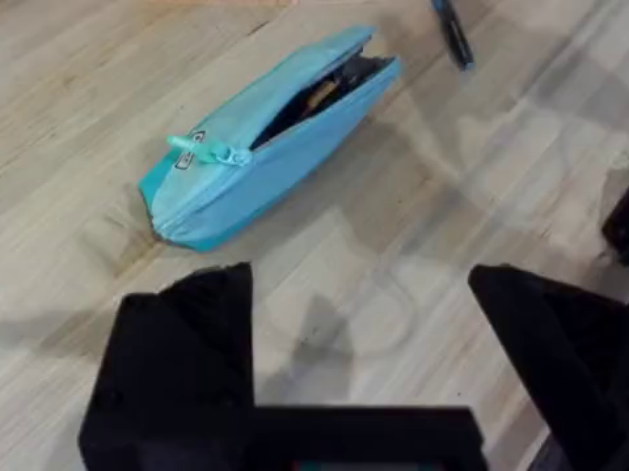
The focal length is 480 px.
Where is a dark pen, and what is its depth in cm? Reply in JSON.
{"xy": [451, 28], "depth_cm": 49.0}
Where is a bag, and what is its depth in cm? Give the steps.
Pixel: (262, 141)
Opposite edges: (236, 94), (302, 178)
Size in pixels = sqrt((302 - 236)^2 + (178 - 94)^2) = 107 px
Real size: about 7.8 cm
Depth = focal length * real size / size in pixels = 480 * 7.8 / 107 = 35.0 cm
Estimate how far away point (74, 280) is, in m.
0.352
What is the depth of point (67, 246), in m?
0.355
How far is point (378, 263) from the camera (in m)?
0.420
